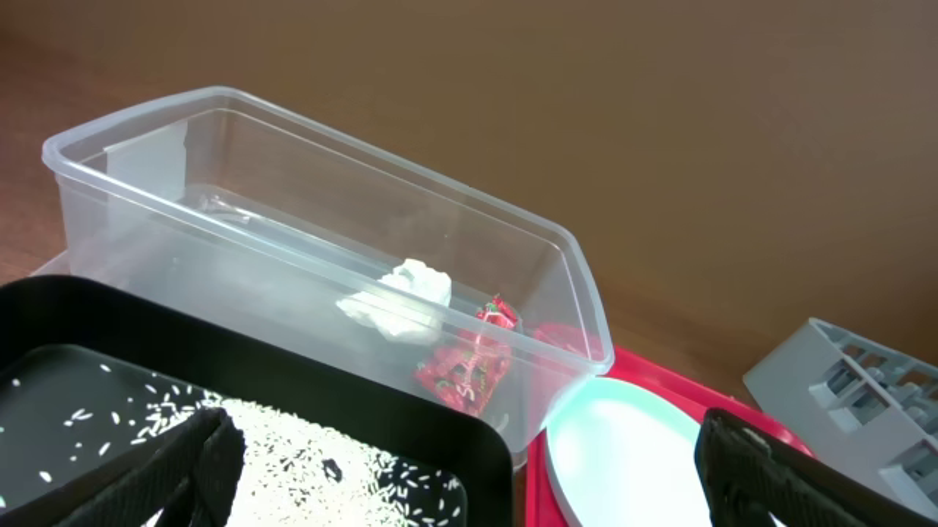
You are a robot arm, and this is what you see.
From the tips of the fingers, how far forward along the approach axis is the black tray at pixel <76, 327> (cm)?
14.2

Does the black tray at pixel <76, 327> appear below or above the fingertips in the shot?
above

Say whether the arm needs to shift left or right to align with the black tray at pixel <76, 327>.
left

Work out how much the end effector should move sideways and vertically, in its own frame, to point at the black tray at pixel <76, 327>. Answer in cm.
21.2 left, 7.0 down

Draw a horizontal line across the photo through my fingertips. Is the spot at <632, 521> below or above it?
below

